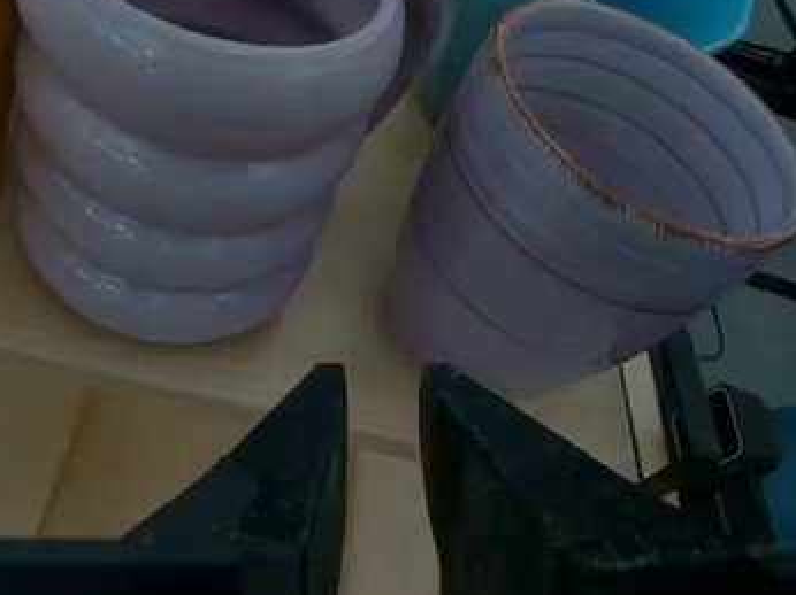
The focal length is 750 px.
1. For a narrow frame that holds only half the photo, right or left, which half should go in so the lavender coffee mug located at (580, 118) is included?
right
2. Taking x to grow rightward, would the offset dx = x_centre - x_object for the lavender coffee mug be positive or negative?
negative
